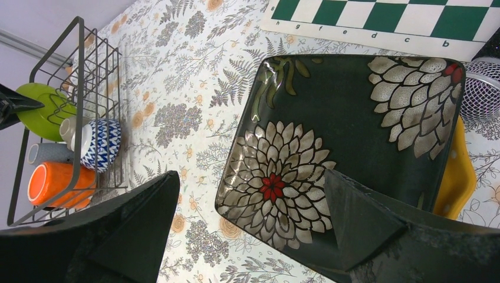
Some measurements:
Would the hand remain short of the yellow plate at <457, 188> following a 3 cm forward move along its axis?
1) No 2) Yes
-> 1)
Determine if the end effector, advanced 20 cm along its pointing direction, would still be short of the black floral plate at <353, 113>.
1) Yes 2) No
-> 2)
how far left-right is the green-white chequered board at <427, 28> relative to the hand
1) 19.1 cm right 2) 19.1 cm left
-> 1)
